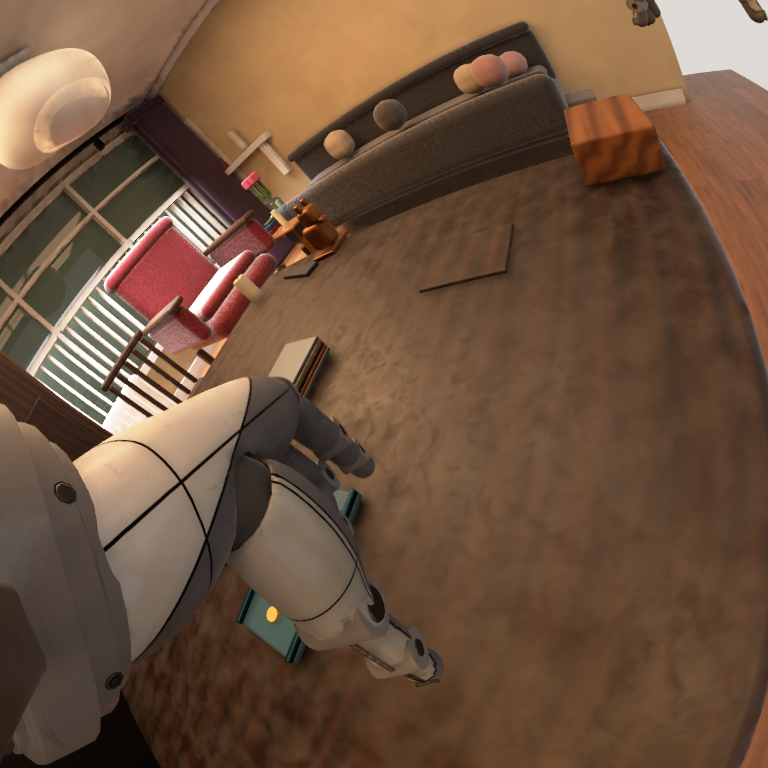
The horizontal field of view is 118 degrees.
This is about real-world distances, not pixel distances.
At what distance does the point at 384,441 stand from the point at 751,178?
2.297 m

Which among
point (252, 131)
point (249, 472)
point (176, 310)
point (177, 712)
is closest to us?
point (249, 472)

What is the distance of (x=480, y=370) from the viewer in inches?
17.21

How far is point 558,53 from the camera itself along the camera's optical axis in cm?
184.5

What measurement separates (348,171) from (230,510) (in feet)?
9.753

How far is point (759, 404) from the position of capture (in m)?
0.207

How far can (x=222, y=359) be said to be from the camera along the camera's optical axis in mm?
1062

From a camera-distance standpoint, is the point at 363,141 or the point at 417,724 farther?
the point at 363,141

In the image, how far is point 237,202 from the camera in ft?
12.911

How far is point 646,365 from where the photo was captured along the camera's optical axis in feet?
0.999

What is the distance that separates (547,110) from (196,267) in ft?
10.570

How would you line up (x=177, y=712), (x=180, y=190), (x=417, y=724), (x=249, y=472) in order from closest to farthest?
(x=249, y=472) < (x=417, y=724) < (x=177, y=712) < (x=180, y=190)

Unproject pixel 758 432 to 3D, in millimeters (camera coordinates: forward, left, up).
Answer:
(198, -314, -41)

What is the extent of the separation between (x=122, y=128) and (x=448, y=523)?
5.098 metres

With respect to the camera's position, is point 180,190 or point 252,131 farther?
point 180,190

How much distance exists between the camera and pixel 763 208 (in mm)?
941

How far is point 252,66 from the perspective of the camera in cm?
260.2

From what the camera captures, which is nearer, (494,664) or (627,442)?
(494,664)

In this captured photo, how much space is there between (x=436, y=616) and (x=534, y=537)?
11.4cm

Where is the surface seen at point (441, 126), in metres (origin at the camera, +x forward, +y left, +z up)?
(1.996, -0.372, 1.664)

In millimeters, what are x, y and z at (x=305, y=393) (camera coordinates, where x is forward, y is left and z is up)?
(631, 135, -16)

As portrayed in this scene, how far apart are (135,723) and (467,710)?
0.674 m

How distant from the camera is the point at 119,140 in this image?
2.966 m
